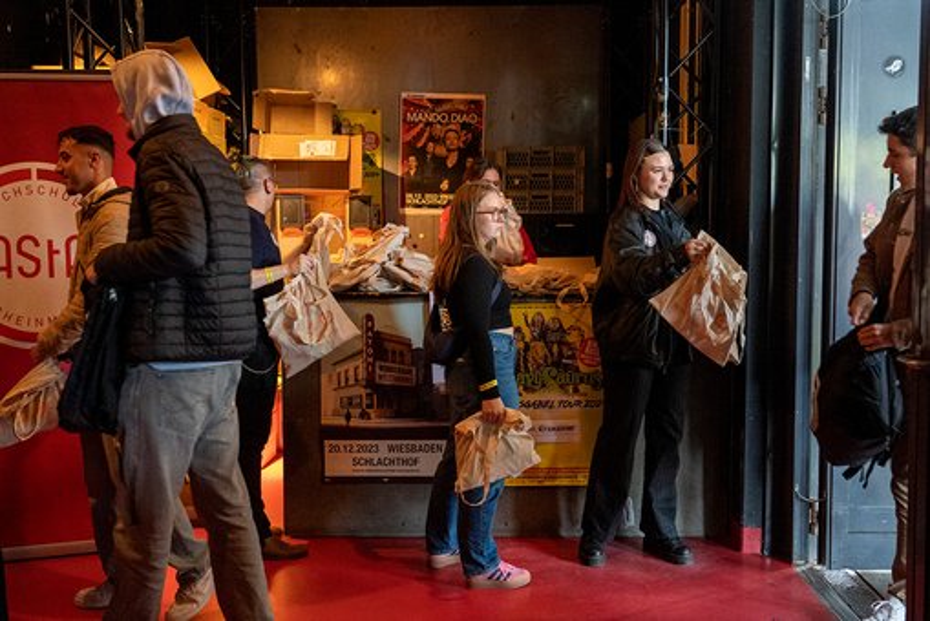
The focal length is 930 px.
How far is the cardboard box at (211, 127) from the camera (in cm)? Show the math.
Edge pixels: (201, 101), (226, 154)
True size ≈ 36.9 cm
Size in pixels = √((226 - 201)² + (154 - 101)²) = 59 px
Depth = focal length · true size / size in pixels = 930 · 36.9 / 59 = 581.6 cm
